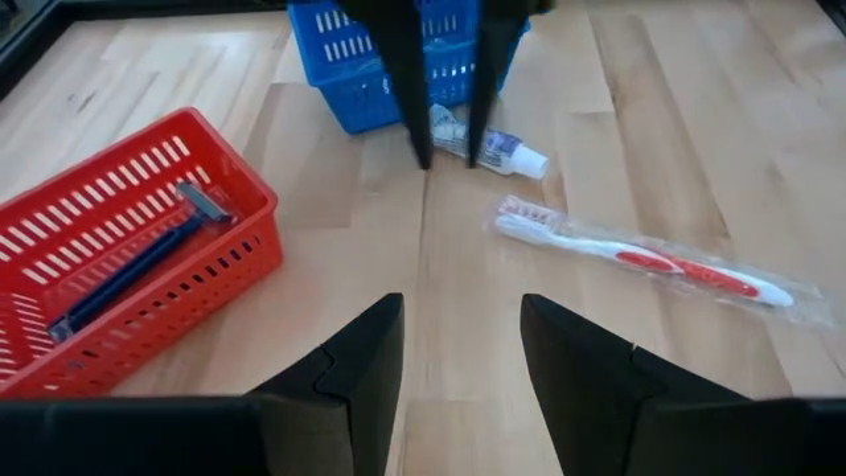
Query: If the wrapped red-and-white toothbrush at column 647, row 258 were moved slightly leftward in the frame, would it get farther from the dark blue razor at column 132, row 265 in the image?
(A) no
(B) yes
Result: A
Query: Would pulling the dark blue razor at column 132, row 265 to the left bring it closer to the centre of the photo?
(A) yes
(B) no
Result: B
Query: Does dragging the wrapped red-and-white toothbrush at column 647, row 258 rightward take it away from the middle of the image?
(A) yes
(B) no
Result: A
Query: After spinning the image a full circle, would the red basket at column 79, row 210 lie left or right of centre?
(A) left
(B) right
Result: A
